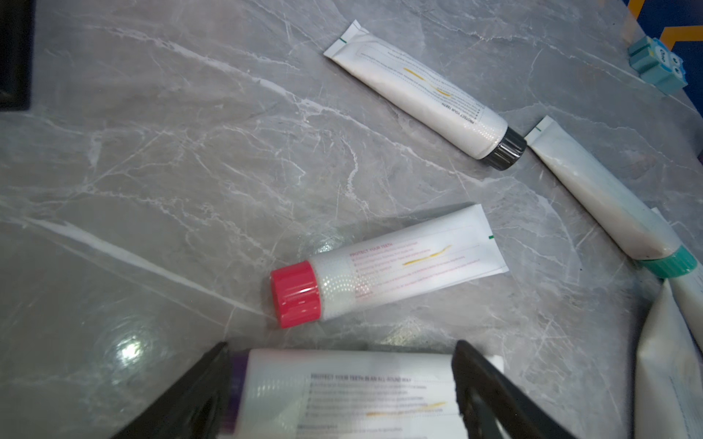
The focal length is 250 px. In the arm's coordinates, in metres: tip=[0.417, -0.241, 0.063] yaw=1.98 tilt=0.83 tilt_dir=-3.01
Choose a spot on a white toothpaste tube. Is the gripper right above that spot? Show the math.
White toothpaste tube: at (384, 67)
Where the gripper would land: (320, 338)
Offset right in the picture ≈ 0.040 m
Offset up in the picture ≈ 0.176 m
Picture right, in the arm's axes = (cos(yaw), sin(yaw)) = (cos(1.98), sin(1.98)) = (-0.398, 0.917)
Picture up, in the arm's axes = (-sin(yaw), cos(yaw)) = (-0.917, -0.398)
Move = offset right × picture right + offset up × picture up = 0.040 × (-0.398, 0.917) + 0.176 × (-0.917, -0.398) = (-0.177, -0.033) m
New position = tip + move = (0.417, -0.241) + (-0.177, -0.033) = (0.240, -0.274) m
Length of the move = √((-0.177)² + (-0.033)²) = 0.180 m
Lined up (within 0.02 m)? 0.180 ≥ 0.02, so no
